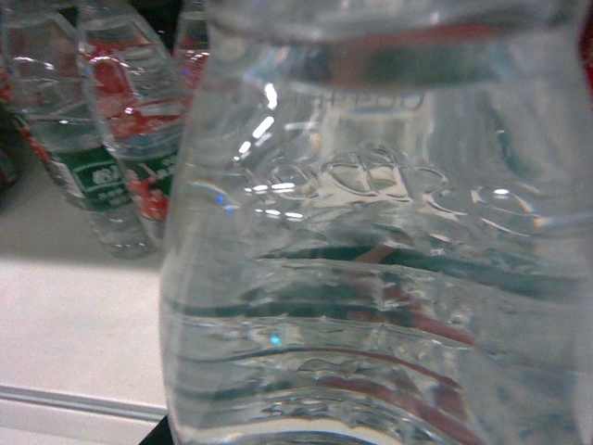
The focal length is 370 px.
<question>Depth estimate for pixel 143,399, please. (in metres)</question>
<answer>0.243 m</answer>
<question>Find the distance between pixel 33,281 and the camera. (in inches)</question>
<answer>13.1 in</answer>
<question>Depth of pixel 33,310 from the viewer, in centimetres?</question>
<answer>30.7 cm</answer>
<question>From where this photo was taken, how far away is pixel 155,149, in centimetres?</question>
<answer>24.1 cm</answer>
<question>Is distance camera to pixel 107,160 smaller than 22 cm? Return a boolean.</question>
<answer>False</answer>
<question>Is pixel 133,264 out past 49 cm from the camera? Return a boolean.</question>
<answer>False</answer>
